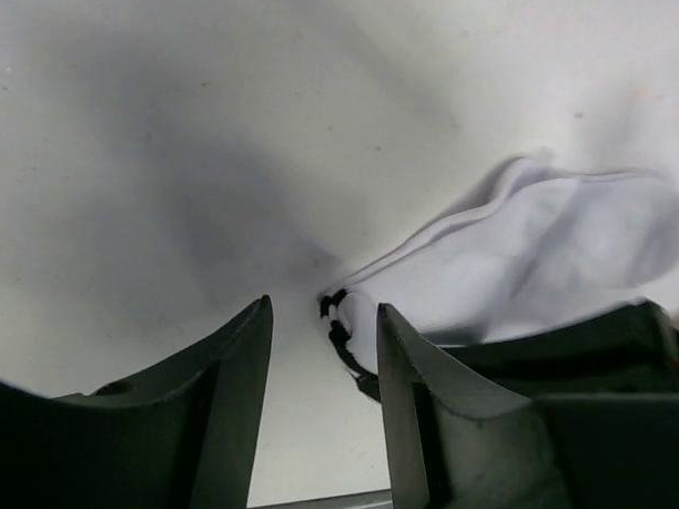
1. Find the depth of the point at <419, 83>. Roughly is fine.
15 cm.
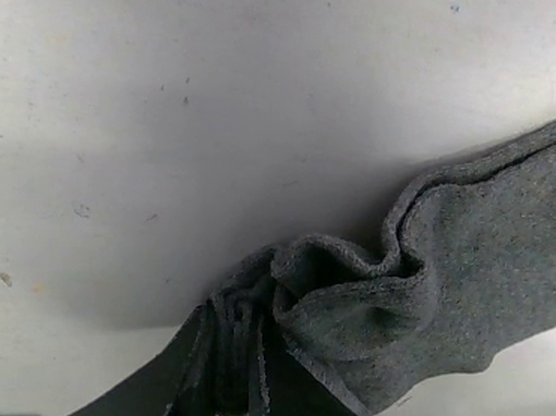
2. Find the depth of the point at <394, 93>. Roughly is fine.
12 cm.
